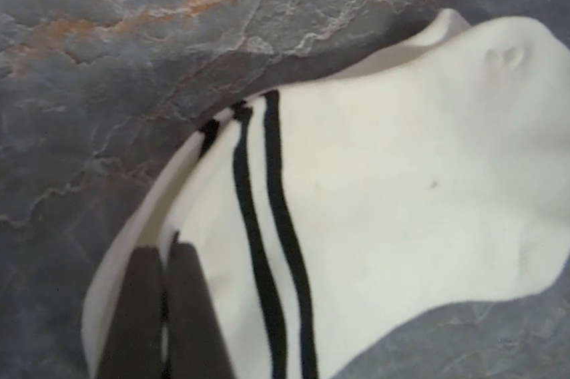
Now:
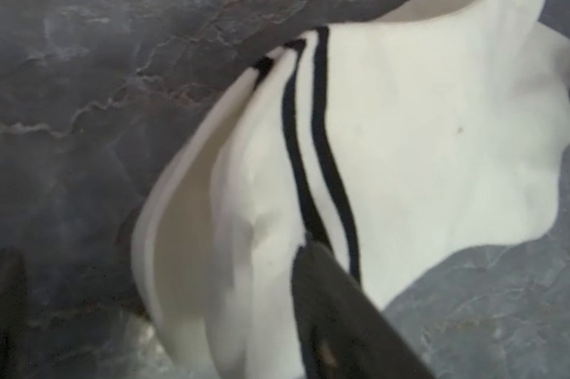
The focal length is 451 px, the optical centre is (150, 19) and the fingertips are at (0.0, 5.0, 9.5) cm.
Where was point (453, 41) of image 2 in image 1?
[412, 93]
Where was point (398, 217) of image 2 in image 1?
[358, 275]
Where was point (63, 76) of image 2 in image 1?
[21, 167]
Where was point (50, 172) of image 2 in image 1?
[10, 261]
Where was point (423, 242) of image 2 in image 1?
[389, 299]
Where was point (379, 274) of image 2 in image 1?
[335, 333]
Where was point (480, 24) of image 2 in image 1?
[441, 78]
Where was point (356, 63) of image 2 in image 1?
[309, 123]
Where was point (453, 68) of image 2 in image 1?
[417, 120]
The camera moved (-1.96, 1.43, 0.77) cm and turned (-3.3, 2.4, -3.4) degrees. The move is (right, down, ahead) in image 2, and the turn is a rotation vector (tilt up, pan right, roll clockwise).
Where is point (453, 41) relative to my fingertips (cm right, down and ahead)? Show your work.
Match in image 1: (412, 93)
Lens distortion: small
Corrected for the turn = (412, 93) rotated by (3.3, -2.4, 3.4) degrees = (381, 80)
Disparity in x = 381 - 453 = -72 px
Pixels from centre = 381 - 150 = 231 px
Depth = (focal length * move right - pixels from centre * move ahead) / disparity = (451 * (-1.96) - 231 * 0.77) / (-72) = (-883.96 - 177.87) / (-72) = -1061.83 / (-72) = 14.7 cm
Right of the camera = (x - centre x) * depth / focal length = (453 - 150) * 14.7 / 451 = 9.9 cm
Down from the camera = (y - centre y) * depth / focal length = (41 - 19) * 14.7 / 451 = 0.7 cm
From the fingertips = (right, down, depth) - fingertips = (9.9, 0.7, 14.7) - (0.0, 5.0, 9.5) = (9.9, -4.3, 5.2) cm
Would the fingertips close on that exact spot? no
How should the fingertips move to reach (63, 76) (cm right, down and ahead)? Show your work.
Match in image 1: (21, 167)
Lens distortion: small
Corrected for the turn = (21, 167) rotated by (3.3, -2.4, 3.4) degrees = (-5, 132)
Disparity in x = -5 - 63 = -68 px
Pixels from centre = -5 - 150 = -155 px
Depth = (focal length * move right - pixels from centre * move ahead) / disparity = (451 * (-1.96) - (-155) * 0.77) / (-68) = (-883.96 - (-119.35)) / (-68) = -764.61 / (-68) = 11.2 cm
Right of the camera = (x - centre x) * depth / focal length = (63 - 150) * 11.2 / 451 = -2.2 cm
Down from the camera = (y - centre y) * depth / focal length = (76 - 19) * 11.2 / 451 = 1.4 cm
From the fingertips = (right, down, depth) - fingertips = (-2.2, 1.4, 11.2) - (0.0, 5.0, 9.5) = (-2.2, -3.6, 1.7) cm
Would the fingertips close on that exact spot? no
